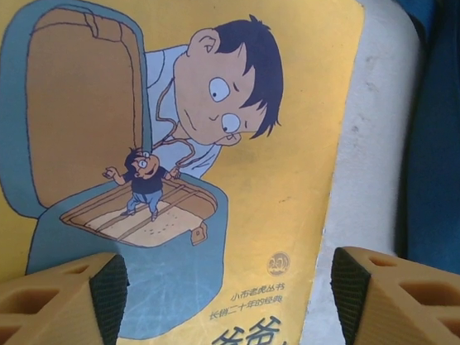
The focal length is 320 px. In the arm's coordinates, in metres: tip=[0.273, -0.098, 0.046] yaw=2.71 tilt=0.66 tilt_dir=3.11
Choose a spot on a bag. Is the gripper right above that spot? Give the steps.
Bag: at (449, 156)
Where the gripper would land: (195, 239)
Gap right in the picture ≈ 0.151 m
Gap up in the picture ≈ 0.011 m
Picture right, in the arm's axes = (cos(yaw), sin(yaw)) = (cos(2.71), sin(2.71)) = (-0.908, 0.418)
Picture up, in the arm's axes = (-sin(yaw), cos(yaw)) = (-0.418, -0.908)
Move = gap right · picture right + gap up · picture up = 0.151 · (-0.908, 0.418) + 0.011 · (-0.418, -0.908) = (-0.142, 0.053) m
New position = tip + move = (0.273, -0.098) + (-0.142, 0.053) = (0.131, -0.045) m
Distance to move = √((-0.142)² + 0.053²) = 0.152 m
Lined up (within 0.02 m)? 0.152 ≥ 0.02, so no
